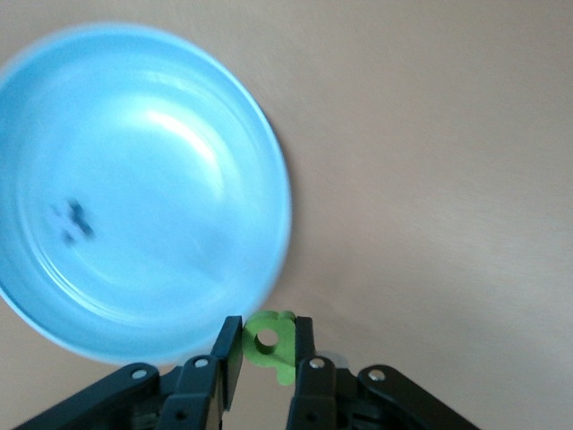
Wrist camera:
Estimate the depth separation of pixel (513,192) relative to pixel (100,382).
4.3 inches
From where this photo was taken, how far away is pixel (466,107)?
8.3 inches
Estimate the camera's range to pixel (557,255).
8.6 inches
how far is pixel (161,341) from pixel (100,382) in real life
4.8 inches
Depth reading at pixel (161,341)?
8.7 inches
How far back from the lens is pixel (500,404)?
9.2 inches
